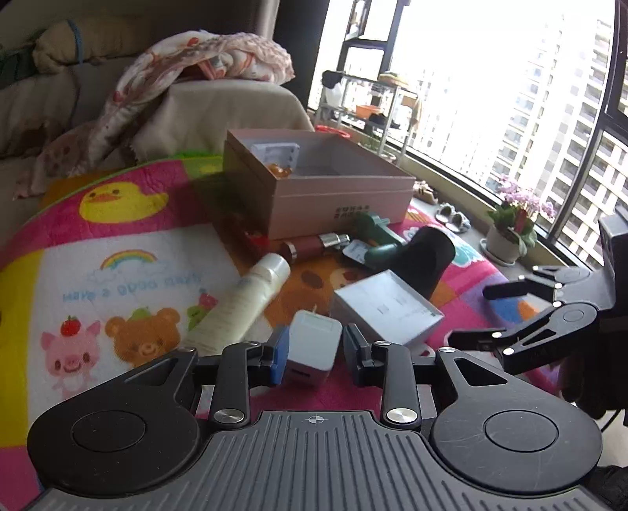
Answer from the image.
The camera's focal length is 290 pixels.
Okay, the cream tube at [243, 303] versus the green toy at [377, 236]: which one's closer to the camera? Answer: I'd say the cream tube.
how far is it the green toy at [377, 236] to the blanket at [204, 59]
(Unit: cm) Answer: Somewhere around 42.8 cm.
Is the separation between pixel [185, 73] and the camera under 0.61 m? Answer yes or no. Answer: yes
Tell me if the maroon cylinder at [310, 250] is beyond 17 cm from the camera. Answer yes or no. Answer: yes
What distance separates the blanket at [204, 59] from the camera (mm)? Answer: Its depth is about 405 mm.
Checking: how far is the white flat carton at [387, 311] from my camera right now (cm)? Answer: Approximately 21.2 cm.
